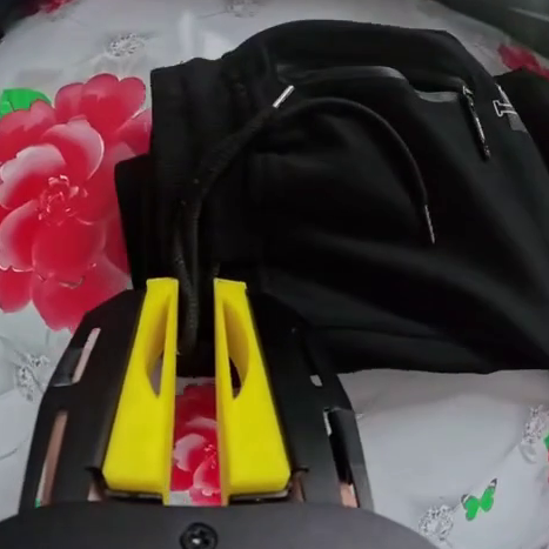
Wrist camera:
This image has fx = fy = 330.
Q: Is it the case that the spot at pixel column 268, row 514 is closer to the camera than the spot at pixel column 423, row 517? Reply YES or NO.
A: YES.
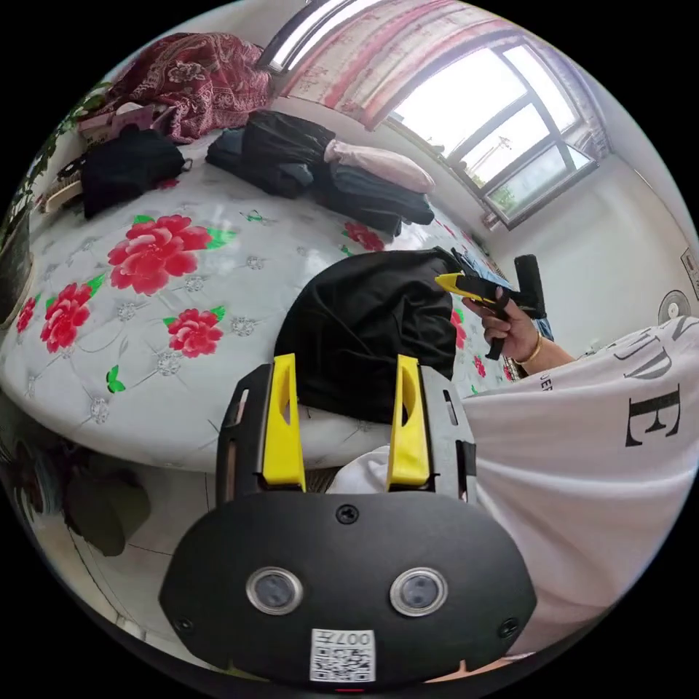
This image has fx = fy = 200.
Q: Is it the case that the spot at pixel column 467, row 460 is closer to the camera than the spot at pixel column 314, row 395? Reply YES or NO.
A: YES.
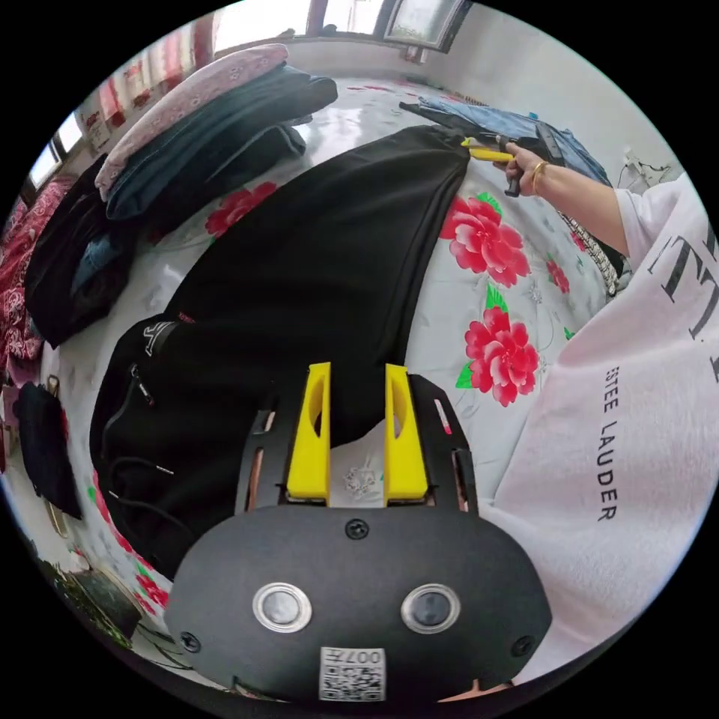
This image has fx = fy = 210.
Q: Is it the case that the spot at pixel column 551, row 341 is closer to the camera than the spot at pixel column 483, row 533? Reply YES or NO.
A: NO.
